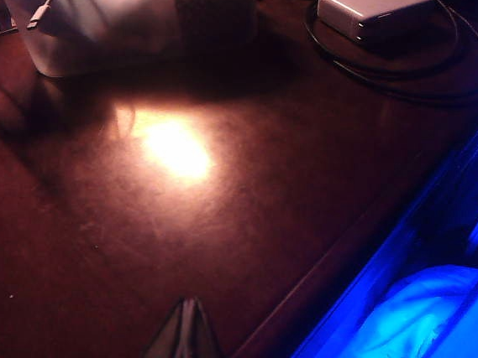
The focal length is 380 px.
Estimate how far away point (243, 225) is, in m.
0.216
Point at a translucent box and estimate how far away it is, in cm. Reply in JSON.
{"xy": [190, 5], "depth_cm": 33.5}
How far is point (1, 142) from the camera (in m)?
0.291
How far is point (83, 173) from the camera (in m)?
0.258
